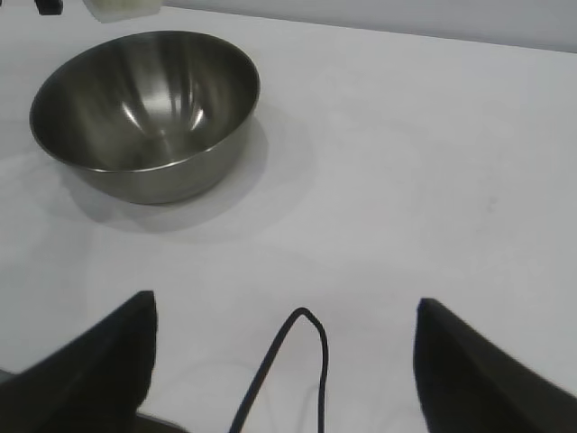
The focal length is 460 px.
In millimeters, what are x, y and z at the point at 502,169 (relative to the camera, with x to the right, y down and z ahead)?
(225, -40, 496)

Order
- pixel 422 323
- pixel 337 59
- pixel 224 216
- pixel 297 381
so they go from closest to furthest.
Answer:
pixel 422 323
pixel 297 381
pixel 224 216
pixel 337 59

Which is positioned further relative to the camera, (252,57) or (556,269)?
(252,57)

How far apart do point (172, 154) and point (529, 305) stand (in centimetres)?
37.8

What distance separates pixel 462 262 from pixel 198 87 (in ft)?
1.102

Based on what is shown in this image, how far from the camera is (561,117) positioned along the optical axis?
0.551 meters

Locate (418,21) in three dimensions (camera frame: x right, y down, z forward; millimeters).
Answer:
(196, -286, 718)

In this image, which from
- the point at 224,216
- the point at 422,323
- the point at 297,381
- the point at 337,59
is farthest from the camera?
the point at 337,59

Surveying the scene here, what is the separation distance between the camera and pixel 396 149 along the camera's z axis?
51.8 cm

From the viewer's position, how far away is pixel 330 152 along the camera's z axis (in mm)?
515

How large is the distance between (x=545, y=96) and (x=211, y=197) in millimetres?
430

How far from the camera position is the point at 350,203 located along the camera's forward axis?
46.6cm

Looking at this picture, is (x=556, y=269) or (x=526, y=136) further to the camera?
(x=526, y=136)

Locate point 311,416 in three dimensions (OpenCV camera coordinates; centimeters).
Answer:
(1.4, 15.0, 33.4)

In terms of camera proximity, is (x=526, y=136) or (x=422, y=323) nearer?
(x=422, y=323)

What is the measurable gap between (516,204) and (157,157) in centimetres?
37.6

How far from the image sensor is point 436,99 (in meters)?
0.577

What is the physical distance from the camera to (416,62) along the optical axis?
24.94 inches

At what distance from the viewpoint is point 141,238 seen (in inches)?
17.21

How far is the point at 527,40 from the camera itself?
0.680m

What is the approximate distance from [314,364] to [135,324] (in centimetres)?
27.7

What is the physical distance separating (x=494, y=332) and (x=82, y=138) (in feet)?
1.389

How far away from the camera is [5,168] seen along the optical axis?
49.9cm
